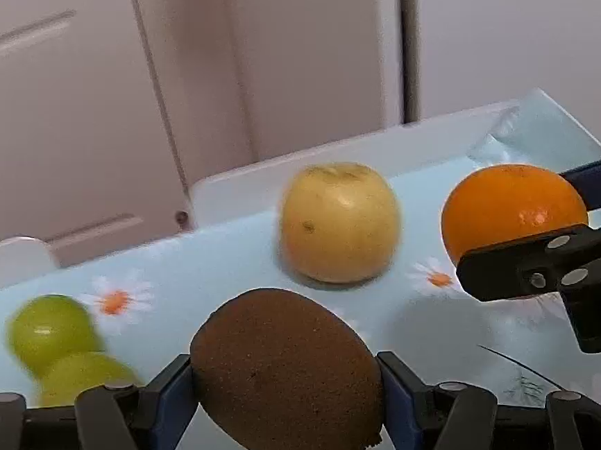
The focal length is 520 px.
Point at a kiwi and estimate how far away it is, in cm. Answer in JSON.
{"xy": [284, 375], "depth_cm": 12.6}
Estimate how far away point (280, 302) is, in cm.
13.9
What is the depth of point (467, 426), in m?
0.09
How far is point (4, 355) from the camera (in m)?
0.29
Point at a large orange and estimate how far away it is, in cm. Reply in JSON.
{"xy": [500, 203], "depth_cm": 16.0}
